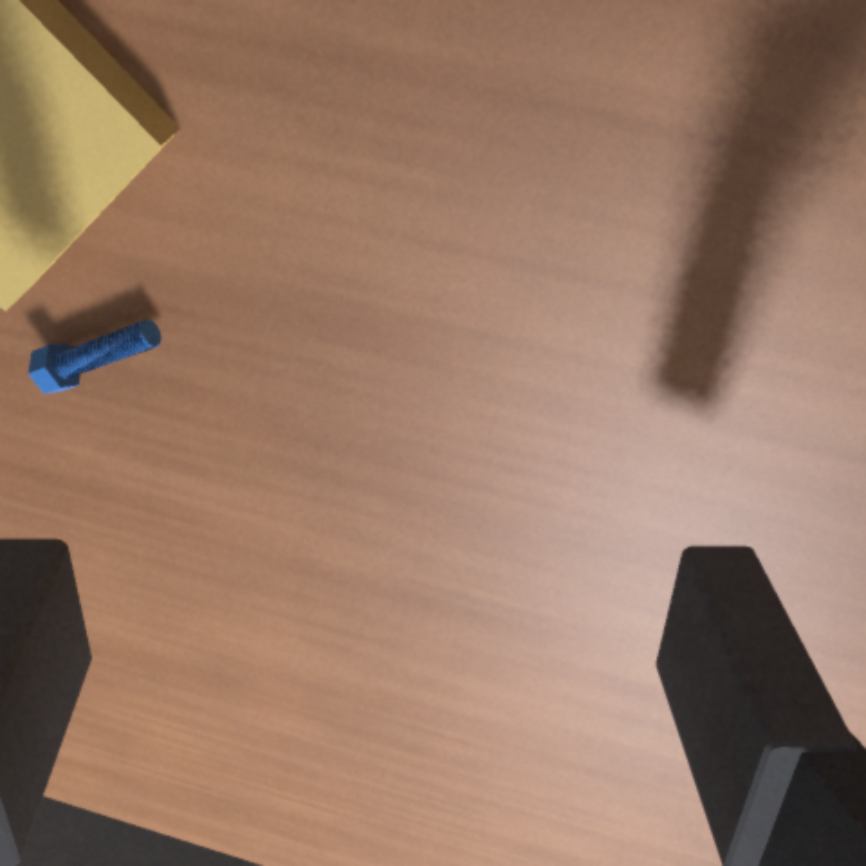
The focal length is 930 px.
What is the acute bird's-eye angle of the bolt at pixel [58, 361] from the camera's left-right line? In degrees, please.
25
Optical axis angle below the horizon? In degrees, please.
50
